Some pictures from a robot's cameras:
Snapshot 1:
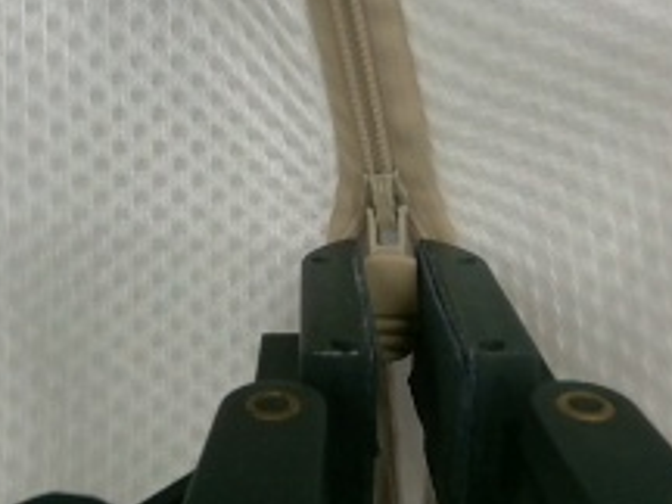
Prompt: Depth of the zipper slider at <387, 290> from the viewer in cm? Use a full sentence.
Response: The estimated depth of the zipper slider at <387, 290> from the camera is 9.4 cm.

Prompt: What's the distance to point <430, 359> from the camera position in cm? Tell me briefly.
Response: In camera coordinates, point <430, 359> has a depth of 8.4 cm.

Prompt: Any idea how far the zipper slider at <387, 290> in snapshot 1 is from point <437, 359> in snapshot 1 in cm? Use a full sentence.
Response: Point <437, 359> in snapshot 1 lies at a distance from the zipper slider at <387, 290> in snapshot 1 of about 1.5 cm.

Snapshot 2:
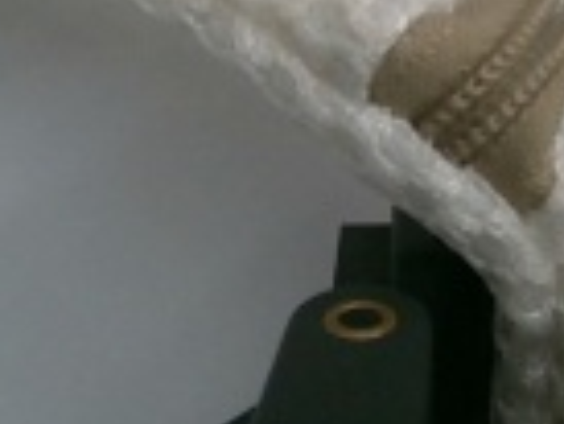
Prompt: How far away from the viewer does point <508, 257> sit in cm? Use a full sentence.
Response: By my estimate, point <508, 257> is 7.5 cm from the camera.

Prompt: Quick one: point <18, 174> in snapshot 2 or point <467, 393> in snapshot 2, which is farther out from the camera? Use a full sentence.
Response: Out of point <467, 393> in snapshot 2 and point <18, 174> in snapshot 2, the one further from the camera is point <18, 174> in snapshot 2.

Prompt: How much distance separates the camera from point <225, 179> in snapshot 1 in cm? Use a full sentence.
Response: Seen from the camera, point <225, 179> in snapshot 1 lies at a depth of 10.9 cm.

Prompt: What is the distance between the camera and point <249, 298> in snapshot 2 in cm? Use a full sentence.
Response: The distance from the camera to point <249, 298> in snapshot 2 comes out to 11.9 cm.

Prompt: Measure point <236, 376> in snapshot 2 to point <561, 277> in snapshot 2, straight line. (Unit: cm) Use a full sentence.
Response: Going straight from point <236, 376> in snapshot 2 to point <561, 277> in snapshot 2 covers 5.2 cm.

